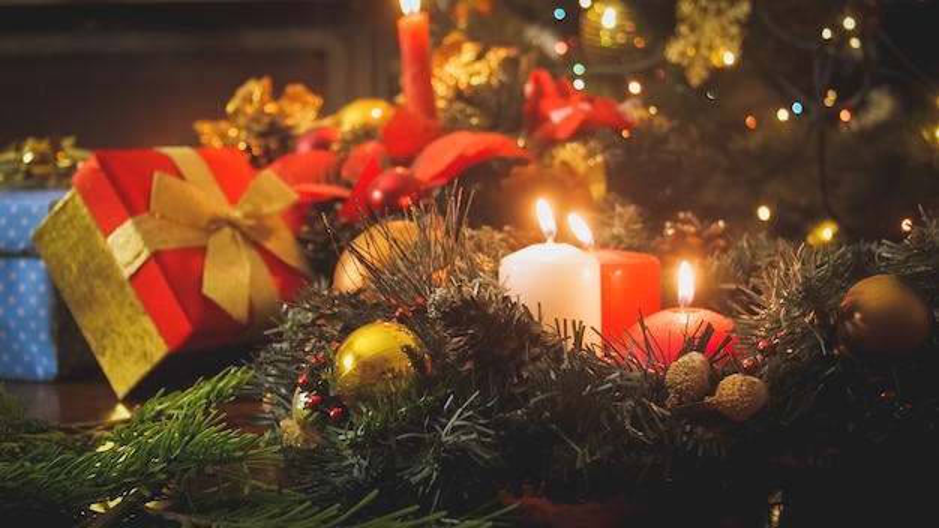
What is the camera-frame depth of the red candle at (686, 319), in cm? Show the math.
Edges: (629, 339), (736, 339)
Real size across the view ≈ 7.8 cm
Size in pixels = 736 - 629 = 107 px
Focal length ≈ 1040 px
Depth = focal length × real size / size in pixels = 1040 × 7.8 / 107 = 75.8 cm
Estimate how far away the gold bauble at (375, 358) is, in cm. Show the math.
Edges: (333, 364), (429, 364)
Real size across the view ≈ 6.2 cm
Size in pixels = 429 - 333 = 96 px
Depth = focal length × real size / size in pixels = 1040 × 6.2 / 96 = 67.2 cm
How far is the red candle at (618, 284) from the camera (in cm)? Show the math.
Edges: (574, 212), (613, 342)
Real size across the view ≈ 11.0 cm
Size in pixels = √((613 - 574)² + (342 - 212)²) = 136 px
Depth = focal length × real size / size in pixels = 1040 × 11.0 / 136 = 84.1 cm
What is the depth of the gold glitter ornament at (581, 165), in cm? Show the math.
Edges: (593, 139), (593, 200)
Real size across the view ≈ 7.2 cm
Size in pixels = 200 - 139 = 61 px
Depth = focal length × real size / size in pixels = 1040 × 7.2 / 61 = 122.8 cm
